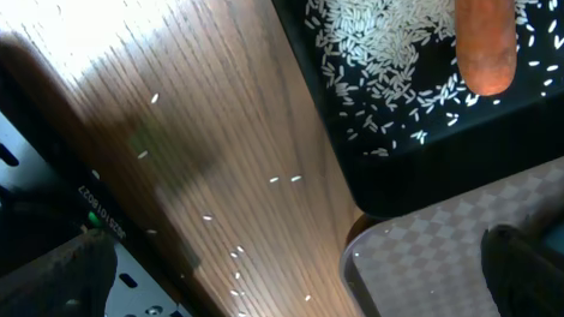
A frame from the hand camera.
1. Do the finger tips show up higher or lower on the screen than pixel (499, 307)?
The finger tips are higher in the image.
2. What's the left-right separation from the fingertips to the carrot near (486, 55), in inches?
Estimate: 3.7 in to the right.
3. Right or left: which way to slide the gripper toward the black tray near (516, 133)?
Confirmed: right.
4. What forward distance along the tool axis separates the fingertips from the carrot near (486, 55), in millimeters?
Approx. 114 mm.
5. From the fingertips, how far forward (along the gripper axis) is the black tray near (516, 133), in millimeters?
140 mm more.
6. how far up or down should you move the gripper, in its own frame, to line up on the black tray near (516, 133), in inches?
You'd move 1.9 in down.
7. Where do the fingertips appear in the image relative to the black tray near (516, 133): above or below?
The fingertips appear below the black tray near (516, 133) in the image.
